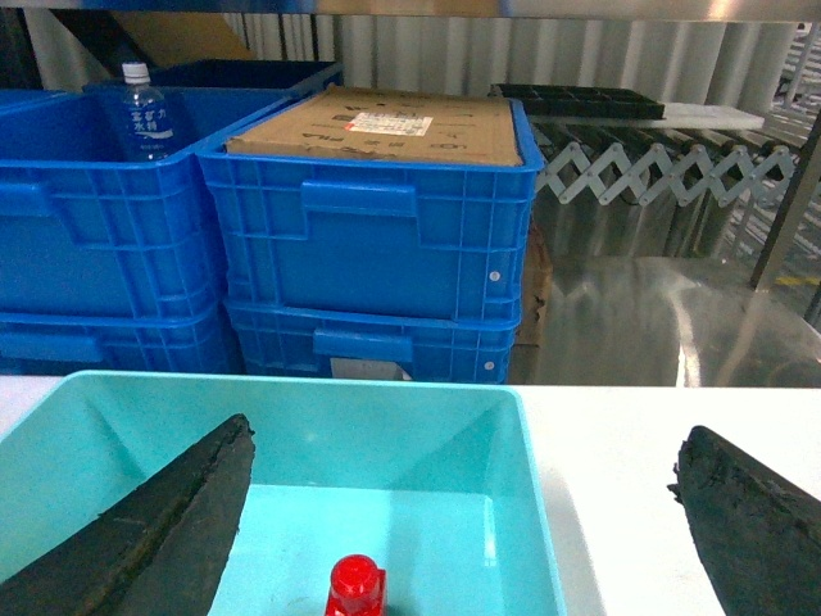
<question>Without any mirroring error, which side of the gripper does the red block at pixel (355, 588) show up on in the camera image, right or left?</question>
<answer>Left.</answer>
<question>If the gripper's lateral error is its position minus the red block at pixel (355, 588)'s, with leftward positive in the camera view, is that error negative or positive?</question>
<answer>Negative.</answer>
